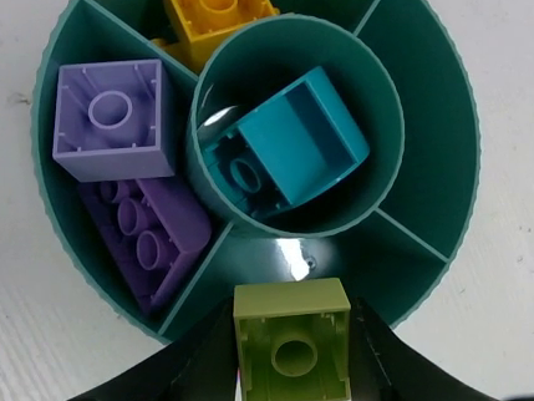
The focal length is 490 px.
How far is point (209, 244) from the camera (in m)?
0.162
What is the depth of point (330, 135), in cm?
15.2
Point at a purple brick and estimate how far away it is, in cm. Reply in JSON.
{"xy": [117, 117], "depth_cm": 15.3}
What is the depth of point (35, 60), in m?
0.223
